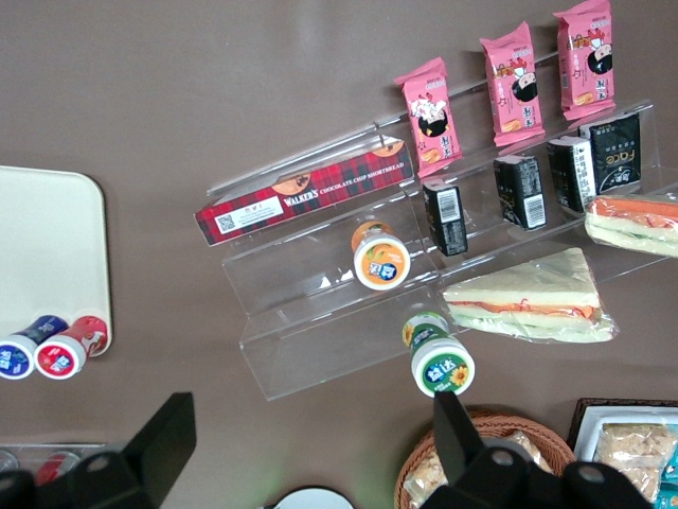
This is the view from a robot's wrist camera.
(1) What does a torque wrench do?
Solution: It tightens a bolt or nut to a set torque.
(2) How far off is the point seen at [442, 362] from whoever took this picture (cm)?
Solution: approx. 36.4 cm
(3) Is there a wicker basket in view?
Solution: Yes, there is.
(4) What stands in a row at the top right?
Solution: They are pink snack packets with a cartoon character on them.
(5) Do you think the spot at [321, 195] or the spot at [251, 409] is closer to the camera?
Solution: the spot at [321, 195]
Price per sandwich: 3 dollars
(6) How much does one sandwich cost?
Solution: One sandwich costs 3 dollars.
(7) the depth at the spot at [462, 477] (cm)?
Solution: approx. 8.8 cm
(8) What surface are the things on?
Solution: A plain brownish-grey tabletop.
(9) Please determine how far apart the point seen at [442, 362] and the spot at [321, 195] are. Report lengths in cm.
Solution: approx. 20.8 cm
